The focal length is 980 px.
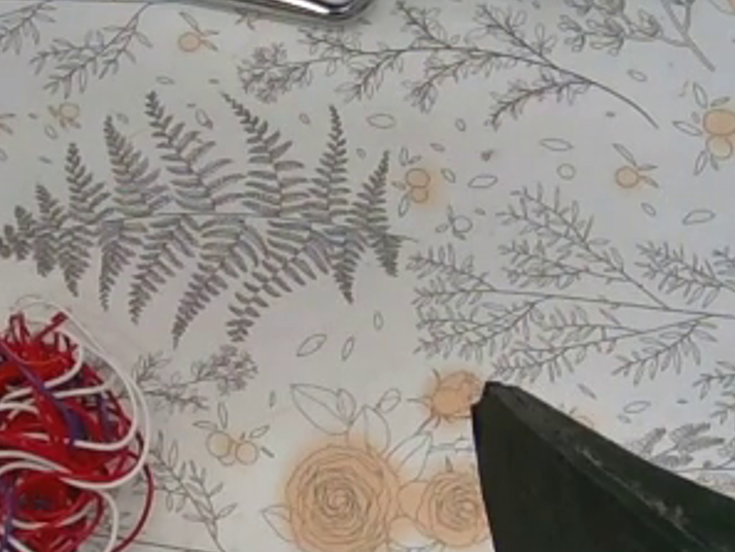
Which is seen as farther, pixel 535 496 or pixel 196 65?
pixel 196 65

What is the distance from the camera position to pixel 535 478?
0.127 meters

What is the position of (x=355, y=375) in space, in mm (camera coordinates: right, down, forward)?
(-5, 36, 361)

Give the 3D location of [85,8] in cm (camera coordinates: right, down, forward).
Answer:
(-11.5, -11.0, 38.6)

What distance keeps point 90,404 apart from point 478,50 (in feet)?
0.670

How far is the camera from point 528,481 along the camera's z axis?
0.429 ft

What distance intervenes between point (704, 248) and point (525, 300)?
69 mm

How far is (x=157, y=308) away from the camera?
0.361 metres

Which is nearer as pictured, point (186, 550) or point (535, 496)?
point (535, 496)

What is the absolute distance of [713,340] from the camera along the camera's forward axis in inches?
14.69

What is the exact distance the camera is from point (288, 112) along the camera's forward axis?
38.2 centimetres

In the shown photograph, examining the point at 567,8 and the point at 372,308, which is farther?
the point at 567,8

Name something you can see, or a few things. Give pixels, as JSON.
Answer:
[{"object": "cables", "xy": [21, 454]}]

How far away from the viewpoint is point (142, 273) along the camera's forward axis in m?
0.363

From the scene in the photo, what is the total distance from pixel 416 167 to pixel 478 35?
0.060m

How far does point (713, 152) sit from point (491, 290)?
101mm

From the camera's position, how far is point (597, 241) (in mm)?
379

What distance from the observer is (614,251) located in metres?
0.378
